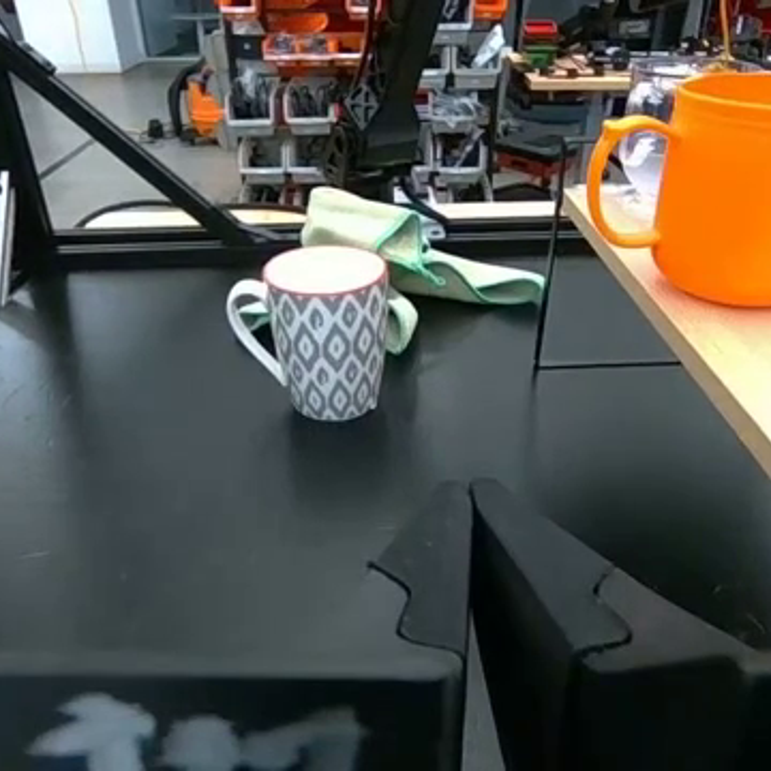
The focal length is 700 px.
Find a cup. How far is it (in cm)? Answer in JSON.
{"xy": [320, 292], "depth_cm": 43.7}
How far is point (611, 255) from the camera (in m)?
0.389
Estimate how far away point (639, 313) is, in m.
0.644
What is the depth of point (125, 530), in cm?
40.8
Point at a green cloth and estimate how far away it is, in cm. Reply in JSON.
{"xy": [373, 225], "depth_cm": 61.7}
